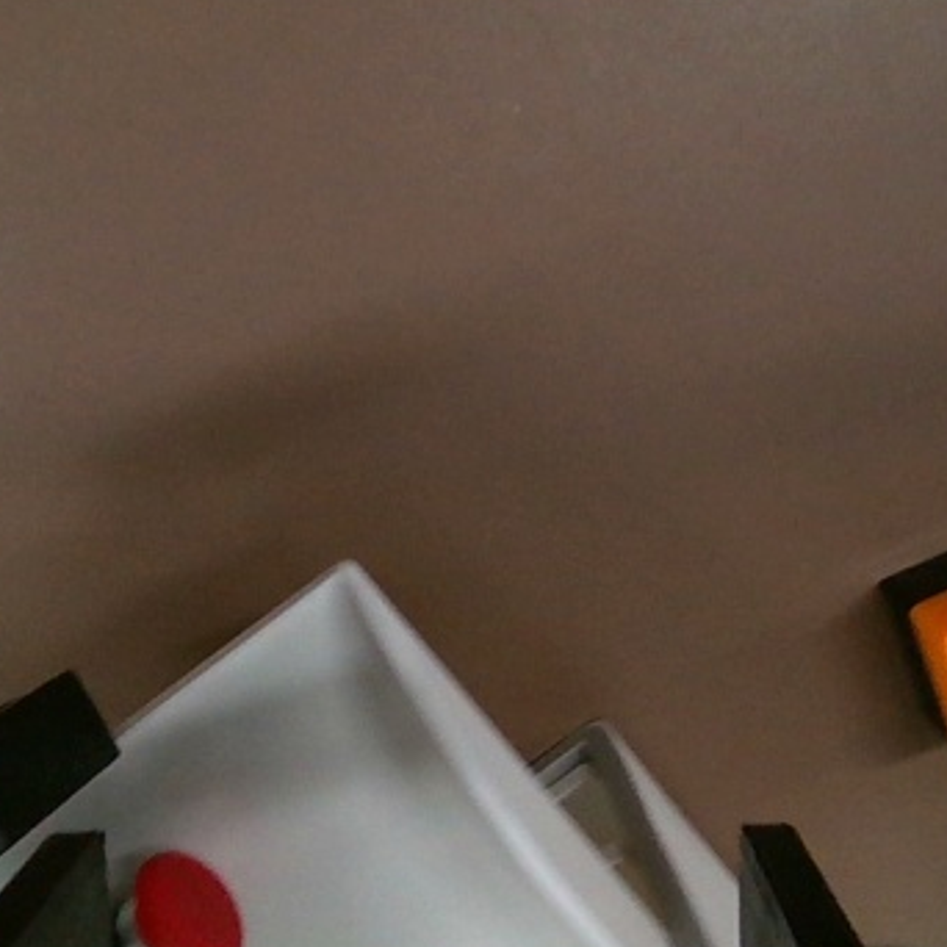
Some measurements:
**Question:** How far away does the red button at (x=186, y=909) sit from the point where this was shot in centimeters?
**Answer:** 33.1 centimetres

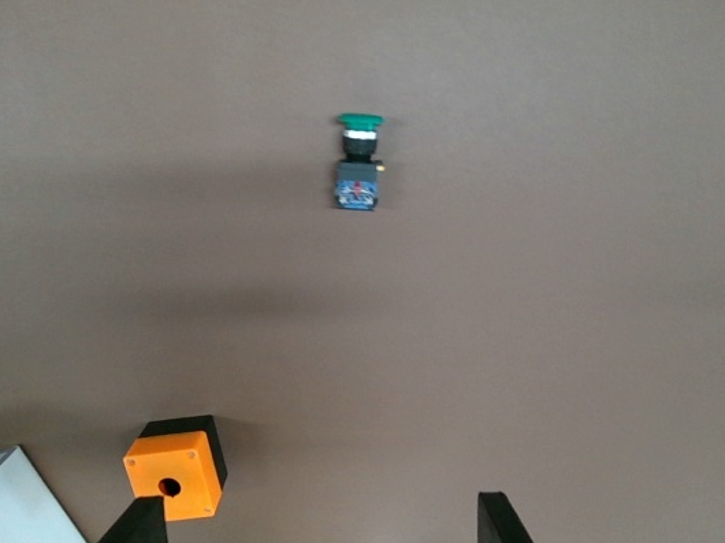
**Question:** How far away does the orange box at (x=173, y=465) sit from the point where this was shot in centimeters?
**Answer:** 50.0 centimetres

